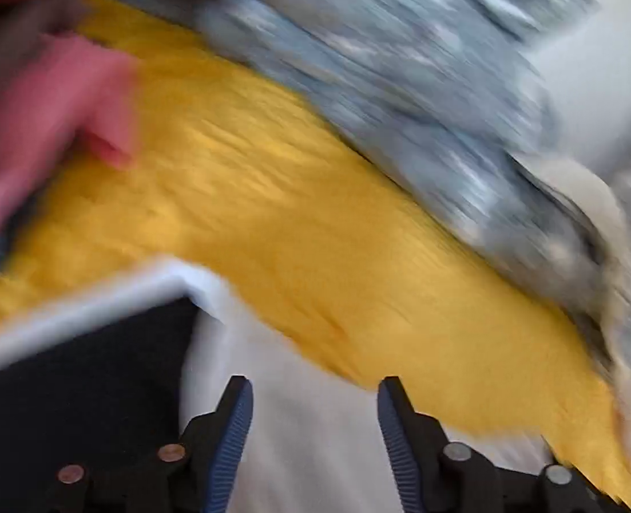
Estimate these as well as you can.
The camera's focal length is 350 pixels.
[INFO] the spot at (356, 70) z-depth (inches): 13
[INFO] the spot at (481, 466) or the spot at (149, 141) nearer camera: spot at (481, 466)
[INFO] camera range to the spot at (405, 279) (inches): 12
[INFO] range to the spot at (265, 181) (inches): 11
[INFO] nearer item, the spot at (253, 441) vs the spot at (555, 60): spot at (253, 441)
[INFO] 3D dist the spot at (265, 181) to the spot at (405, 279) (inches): 6
